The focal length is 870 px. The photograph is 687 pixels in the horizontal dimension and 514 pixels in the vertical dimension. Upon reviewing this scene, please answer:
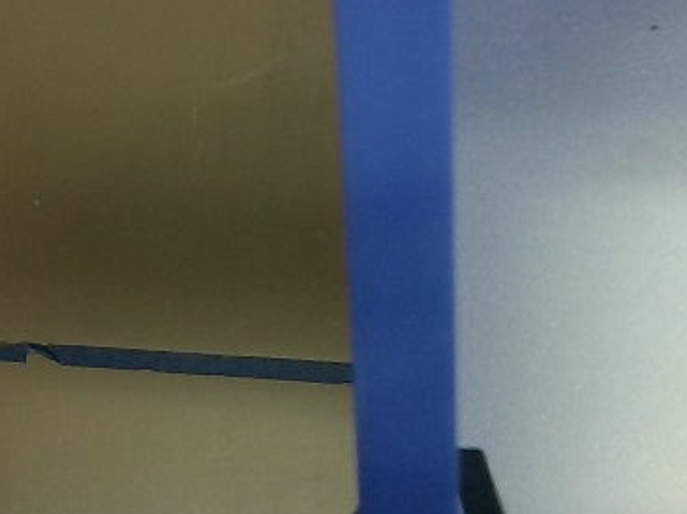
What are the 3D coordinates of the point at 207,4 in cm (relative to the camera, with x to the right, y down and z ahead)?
(-5.4, -10.1, 34.1)

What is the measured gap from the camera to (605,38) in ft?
0.929

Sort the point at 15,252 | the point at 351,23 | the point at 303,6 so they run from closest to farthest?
the point at 351,23 → the point at 303,6 → the point at 15,252

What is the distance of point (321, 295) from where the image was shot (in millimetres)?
369

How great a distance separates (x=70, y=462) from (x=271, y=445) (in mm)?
96

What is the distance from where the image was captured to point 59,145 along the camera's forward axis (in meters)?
0.367

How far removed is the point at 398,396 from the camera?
0.099 m

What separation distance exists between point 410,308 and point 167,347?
0.998ft

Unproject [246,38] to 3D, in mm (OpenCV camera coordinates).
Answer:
(-39, -87, 342)

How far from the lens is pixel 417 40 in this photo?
0.087 meters

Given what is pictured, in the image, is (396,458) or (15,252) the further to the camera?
(15,252)

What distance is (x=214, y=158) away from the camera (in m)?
0.359

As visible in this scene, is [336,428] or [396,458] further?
[336,428]

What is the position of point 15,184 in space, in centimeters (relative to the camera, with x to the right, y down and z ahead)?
(-14.0, -3.1, 37.5)

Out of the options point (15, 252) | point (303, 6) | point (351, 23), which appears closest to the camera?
point (351, 23)

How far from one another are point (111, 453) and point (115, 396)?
0.028 m

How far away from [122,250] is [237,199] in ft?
0.185

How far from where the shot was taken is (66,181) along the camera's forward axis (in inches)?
14.61

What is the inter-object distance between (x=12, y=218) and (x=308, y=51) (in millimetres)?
150

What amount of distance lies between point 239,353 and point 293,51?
0.133m

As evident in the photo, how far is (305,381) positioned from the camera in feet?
1.252

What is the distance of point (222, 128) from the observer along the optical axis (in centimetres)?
35.4

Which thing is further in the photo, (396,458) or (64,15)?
(64,15)
